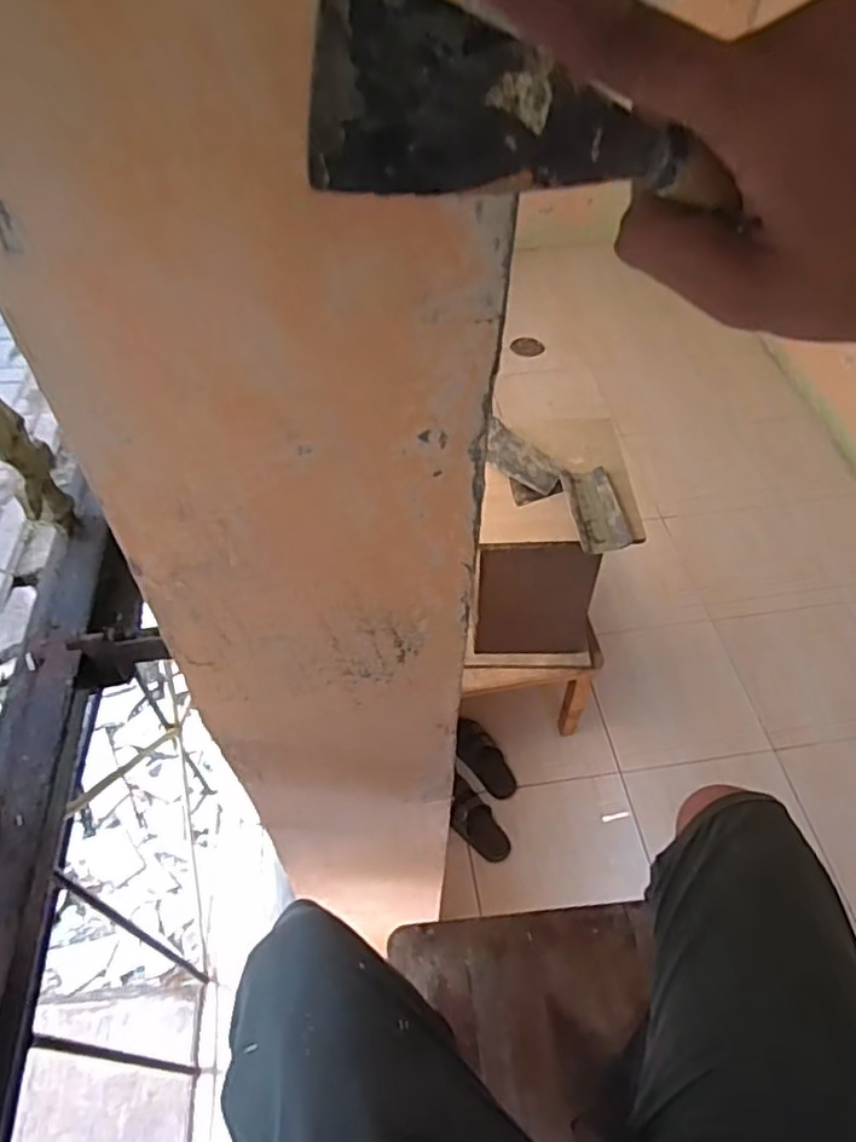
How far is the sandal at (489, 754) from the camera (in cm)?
177.1
